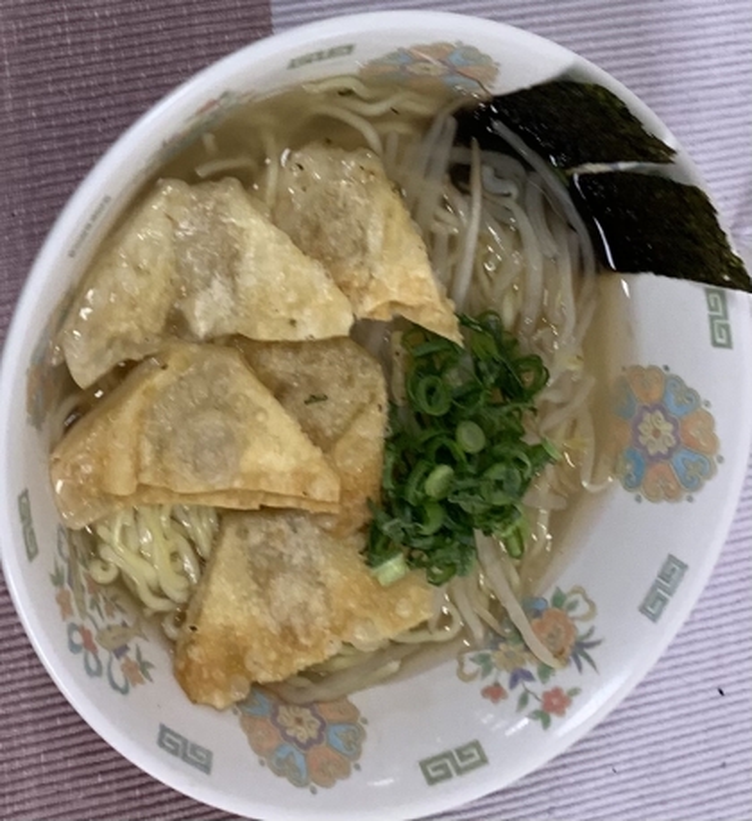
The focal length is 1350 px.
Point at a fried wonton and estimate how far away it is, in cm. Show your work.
Position in the image: (197, 279)
Edges: (76, 301), (316, 262)
Span in the image = √((316 − 76)² + (301 − 262)²) = 243 px
Actual span ≈ 6.5 cm
Depth = focal length × actual span ÷ span in the image = 1350 × 6.5 ÷ 243 = 36.1 cm
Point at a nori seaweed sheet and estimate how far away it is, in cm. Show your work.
Position in the image: (564, 126)
Edges: (457, 113), (672, 149)
Span in the image = √((672 − 457)² + (149 − 113)²) = 218 px
Actual span ≈ 5.9 cm
Depth = focal length × actual span ÷ span in the image = 1350 × 5.9 ÷ 218 = 36.5 cm
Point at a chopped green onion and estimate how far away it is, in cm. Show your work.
Position in the image: (459, 451)
Edges: (427, 576), (491, 312)
Span in the image = √((491 − 427)² + (576 − 312)²) = 272 px
Actual span ≈ 7.9 cm
Depth = focal length × actual span ÷ span in the image = 1350 × 7.9 ÷ 272 = 39.2 cm
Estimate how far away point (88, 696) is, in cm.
33.3
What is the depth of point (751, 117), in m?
0.416
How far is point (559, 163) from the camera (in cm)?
39.4
